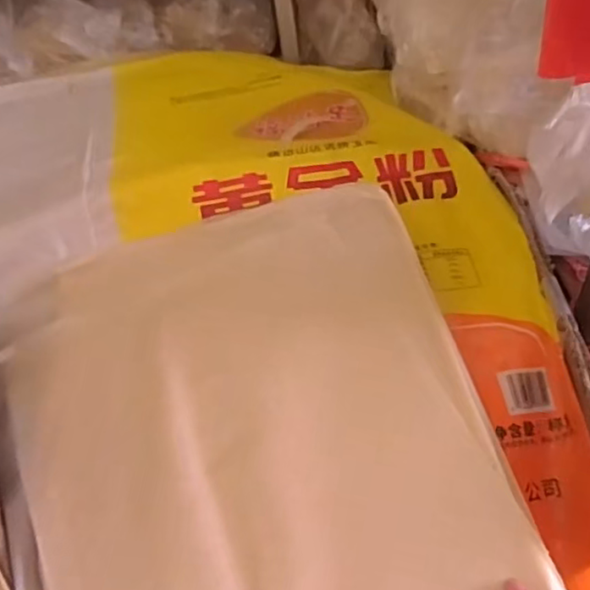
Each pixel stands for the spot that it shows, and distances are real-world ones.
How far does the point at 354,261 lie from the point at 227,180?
18.6cm

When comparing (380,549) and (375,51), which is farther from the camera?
(375,51)

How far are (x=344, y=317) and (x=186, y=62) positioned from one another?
1.697ft

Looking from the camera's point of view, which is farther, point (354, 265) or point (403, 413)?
point (354, 265)

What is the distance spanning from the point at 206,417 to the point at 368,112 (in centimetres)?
43.9

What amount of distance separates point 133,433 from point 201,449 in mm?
58

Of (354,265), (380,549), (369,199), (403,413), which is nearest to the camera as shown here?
(380,549)

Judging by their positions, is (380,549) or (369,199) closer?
(380,549)

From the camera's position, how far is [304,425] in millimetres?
484

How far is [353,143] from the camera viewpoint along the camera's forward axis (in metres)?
0.699

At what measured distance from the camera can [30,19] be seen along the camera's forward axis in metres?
0.910

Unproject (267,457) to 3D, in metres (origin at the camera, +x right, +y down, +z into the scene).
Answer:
(-0.019, 0.127, 0.474)

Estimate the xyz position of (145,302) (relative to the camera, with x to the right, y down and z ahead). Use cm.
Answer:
(-13.4, 1.0, 59.8)

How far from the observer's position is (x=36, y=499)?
0.478 meters

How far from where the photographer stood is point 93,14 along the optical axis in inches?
34.33

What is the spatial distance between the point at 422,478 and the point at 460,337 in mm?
138

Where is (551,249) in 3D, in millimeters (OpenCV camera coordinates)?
(250, -43, 573)

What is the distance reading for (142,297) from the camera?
0.604 meters

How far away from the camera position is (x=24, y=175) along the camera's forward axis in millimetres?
726

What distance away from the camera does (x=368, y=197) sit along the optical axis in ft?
2.080

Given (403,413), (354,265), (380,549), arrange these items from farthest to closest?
(354,265) → (403,413) → (380,549)

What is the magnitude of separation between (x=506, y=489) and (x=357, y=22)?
69.2 centimetres

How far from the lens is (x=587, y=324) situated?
533 millimetres
